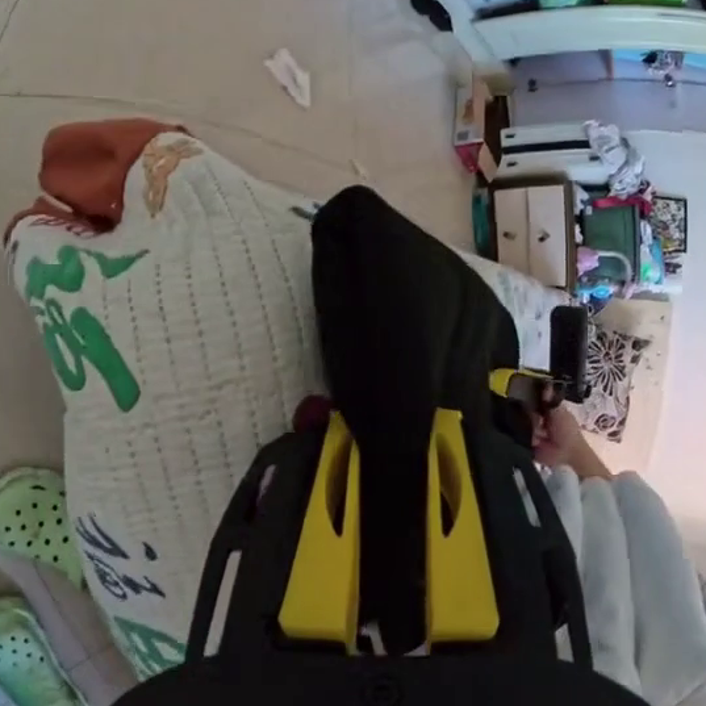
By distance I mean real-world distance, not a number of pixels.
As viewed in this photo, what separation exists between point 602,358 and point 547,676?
6.915 ft

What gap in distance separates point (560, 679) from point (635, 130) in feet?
8.665

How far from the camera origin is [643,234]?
1.513m

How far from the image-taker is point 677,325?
169.2 cm

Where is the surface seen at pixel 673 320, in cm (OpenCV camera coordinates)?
(192.2, -26.9, 170.2)

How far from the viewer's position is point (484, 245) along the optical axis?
184.6 cm

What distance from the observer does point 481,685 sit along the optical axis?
0.037 meters

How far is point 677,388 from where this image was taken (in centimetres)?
173.2

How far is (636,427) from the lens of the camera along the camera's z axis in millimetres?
1897

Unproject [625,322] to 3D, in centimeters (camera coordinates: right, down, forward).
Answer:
(160.3, -22.9, 182.0)

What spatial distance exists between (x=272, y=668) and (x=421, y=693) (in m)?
0.024

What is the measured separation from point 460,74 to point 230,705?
225.4cm

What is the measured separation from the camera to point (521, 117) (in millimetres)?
1939

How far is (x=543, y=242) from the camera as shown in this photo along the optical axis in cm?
165.0

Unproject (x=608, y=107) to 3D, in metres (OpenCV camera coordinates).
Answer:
(1.476, -1.570, 1.639)

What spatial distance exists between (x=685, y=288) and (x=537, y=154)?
1203mm

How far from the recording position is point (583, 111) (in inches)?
68.10
